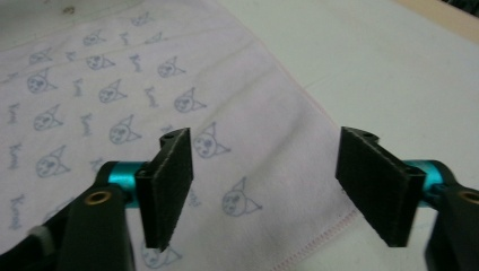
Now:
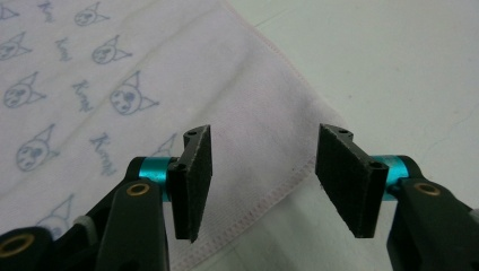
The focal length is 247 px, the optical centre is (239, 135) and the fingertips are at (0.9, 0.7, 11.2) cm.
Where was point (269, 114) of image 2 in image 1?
[318, 167]
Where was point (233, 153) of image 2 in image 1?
[291, 196]
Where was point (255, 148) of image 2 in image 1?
[308, 193]
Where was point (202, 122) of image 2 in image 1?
[266, 170]
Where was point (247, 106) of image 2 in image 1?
[302, 159]
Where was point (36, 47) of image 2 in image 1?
[130, 93]
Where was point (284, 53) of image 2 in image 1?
[330, 115]
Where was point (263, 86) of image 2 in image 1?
[314, 144]
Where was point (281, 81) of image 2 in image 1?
[328, 140]
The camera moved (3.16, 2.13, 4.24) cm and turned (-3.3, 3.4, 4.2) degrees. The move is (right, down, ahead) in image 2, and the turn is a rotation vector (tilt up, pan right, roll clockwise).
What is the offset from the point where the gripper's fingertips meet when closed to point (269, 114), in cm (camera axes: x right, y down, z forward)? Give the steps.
Same point in image 1: (318, 167)
Lens distortion: small
Without the rotation = (318, 167) rotated by (3.3, -3.4, -4.2) degrees = (303, 147)
Parallax in x = 303 - 269 = 34 px
Pixels from centre = 303 - 239 = 64 px
Depth = (focal length × move right - pixels from centre × move ahead) / parallax = (247 × 3.16 - 64 × 4.24) / 34 = (780.52 - 271.36) / 34 = 509.16 / 34 = 15.0 cm
Right of the camera = (x - centre x) × depth / focal length = (269 - 239) × 15.0 / 247 = 1.8 cm
Down from the camera = (y - centre y) × depth / focal length = (114 - 135) × 15.0 / 247 = -1.3 cm
From the fingertips = (right, down, depth) - fingertips = (1.8, -1.3, 15.0) - (0.9, 0.7, 11.2) = (0.9, -2.0, 3.8) cm
Between the fingers? no
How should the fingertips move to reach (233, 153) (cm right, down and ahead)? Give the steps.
Same point in image 1: (291, 196)
Lens distortion: small
Without the rotation = (291, 196) rotated by (3.3, -3.4, -4.2) degrees = (279, 177)
Parallax in x = 279 - 233 = 46 px
Pixels from centre = 279 - 239 = 40 px
Depth = (focal length × move right - pixels from centre × move ahead) / parallax = (247 × 3.16 - 40 × 4.24) / 46 = (780.52 - 169.6) / 46 = 610.92 / 46 = 13.3 cm
Right of the camera = (x - centre x) × depth / focal length = (233 - 239) × 13.3 / 247 = -0.3 cm
Down from the camera = (y - centre y) × depth / focal length = (153 - 135) × 13.3 / 247 = 1.0 cm
From the fingertips = (right, down, depth) - fingertips = (-0.3, 1.0, 13.3) - (0.9, 0.7, 11.2) = (-1.2, 0.3, 2.1) cm
Between the fingers? no
